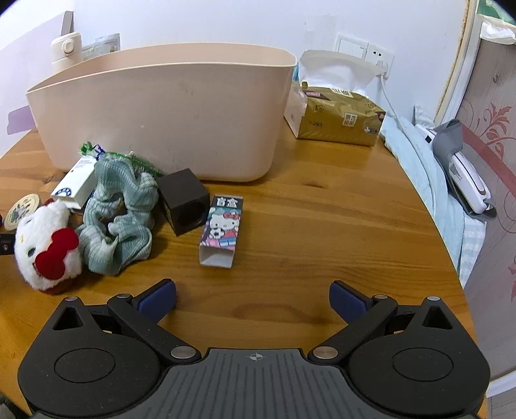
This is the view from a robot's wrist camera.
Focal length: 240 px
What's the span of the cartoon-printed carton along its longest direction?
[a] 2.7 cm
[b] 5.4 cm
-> b
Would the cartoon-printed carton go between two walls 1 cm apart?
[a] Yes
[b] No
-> b
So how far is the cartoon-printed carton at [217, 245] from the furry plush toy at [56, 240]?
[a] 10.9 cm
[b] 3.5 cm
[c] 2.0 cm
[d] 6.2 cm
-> a
